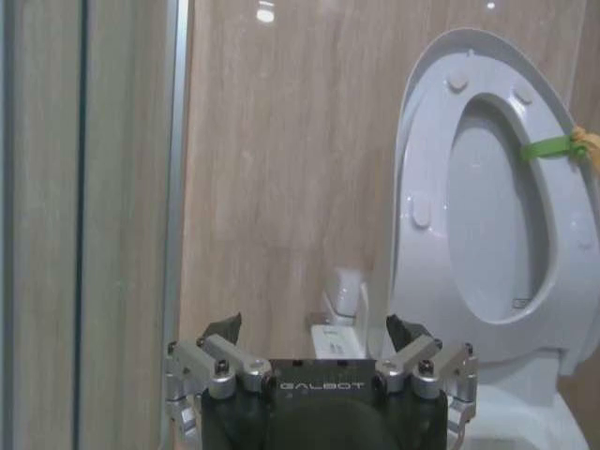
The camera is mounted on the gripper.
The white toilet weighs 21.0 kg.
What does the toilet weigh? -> The toilet weighs 21.0 kg.
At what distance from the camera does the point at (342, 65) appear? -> Roughly 78.7 cm.
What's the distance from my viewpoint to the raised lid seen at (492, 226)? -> Roughly 56.5 cm.
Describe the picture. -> A black and silver robot gripper is in front of a white toilet with its seat and lid raised, beside a beige streaked wall and a glass panel with a metal edge.
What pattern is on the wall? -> The wall has a streaky, wood-like grain in beige and light brown.
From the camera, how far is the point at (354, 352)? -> Roughly 57.5 cm.
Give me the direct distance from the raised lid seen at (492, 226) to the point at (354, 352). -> Roughly 31.2 cm.
